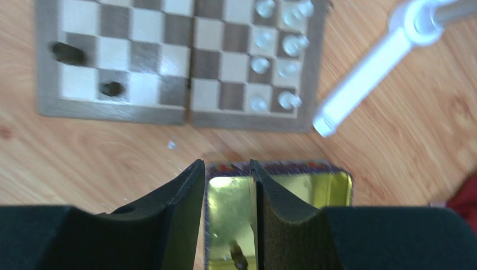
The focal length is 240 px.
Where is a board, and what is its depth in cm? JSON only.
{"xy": [136, 50], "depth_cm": 24.1}
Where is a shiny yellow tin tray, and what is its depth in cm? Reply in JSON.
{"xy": [315, 180], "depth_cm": 32.6}
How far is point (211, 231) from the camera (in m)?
0.314
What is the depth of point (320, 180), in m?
0.327
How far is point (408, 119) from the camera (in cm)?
34.2
